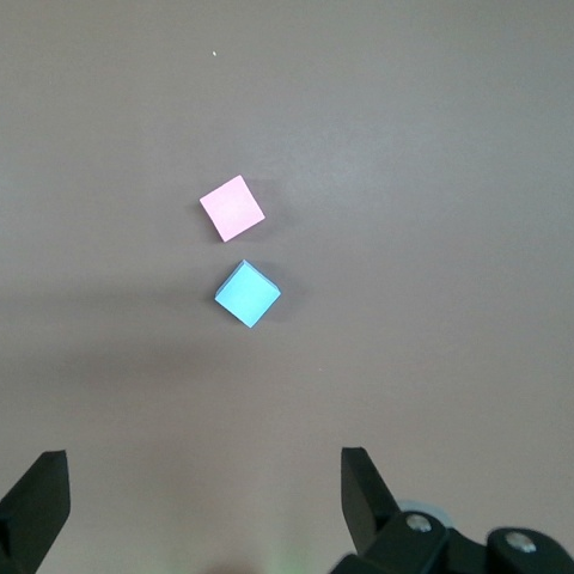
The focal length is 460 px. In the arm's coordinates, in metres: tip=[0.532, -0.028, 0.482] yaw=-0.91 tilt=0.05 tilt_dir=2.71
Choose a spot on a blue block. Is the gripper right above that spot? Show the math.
Blue block: at (248, 293)
Where the gripper would land: (237, 289)
Offset right in the picture ≈ 0.013 m
Offset up in the picture ≈ -0.005 m
Picture right, in the arm's axes = (cos(yaw), sin(yaw)) = (cos(-0.91), sin(-0.91)) = (0.614, -0.790)
Picture up, in the arm's axes = (-sin(yaw), cos(yaw)) = (0.790, 0.614)
Move = offset right · picture right + offset up · picture up = 0.013 · (0.614, -0.790) + (-0.005) · (0.790, 0.614) = (0.004, -0.013) m
Target = tip + move = (0.532, -0.028) + (0.004, -0.013) = (0.536, -0.041) m
Distance to move = √(0.004² + (-0.013)²) = 0.014 m
Lined up (within 0.02 m)? 0.014 < 0.02, so yes
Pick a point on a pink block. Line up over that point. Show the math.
Pink block: at (231, 208)
Where the gripper would land: (237, 289)
Offset right in the picture ≈ -0.007 m
Offset up in the picture ≈ 0.102 m
Picture right, in the arm's axes = (cos(yaw), sin(yaw)) = (cos(-0.91), sin(-0.91)) = (0.614, -0.790)
Picture up, in the arm's axes = (-sin(yaw), cos(yaw)) = (0.790, 0.614)
Move = offset right · picture right + offset up · picture up = -0.007 · (0.614, -0.790) + 0.102 · (0.790, 0.614) = (0.076, 0.068) m
Target = tip + move = (0.532, -0.028) + (0.076, 0.068) = (0.608, 0.040) m
Distance to move = √(0.076² + 0.068²) = 0.102 m
Lined up before the move (within 0.02 m)? 0.102 ≥ 0.02, so no
